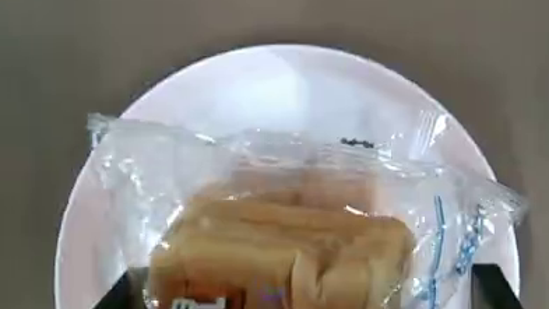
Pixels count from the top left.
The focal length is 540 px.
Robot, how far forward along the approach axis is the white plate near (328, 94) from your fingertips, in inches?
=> ~3.1 in
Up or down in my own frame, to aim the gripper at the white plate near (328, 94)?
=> up
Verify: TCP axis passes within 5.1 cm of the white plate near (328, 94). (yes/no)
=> yes
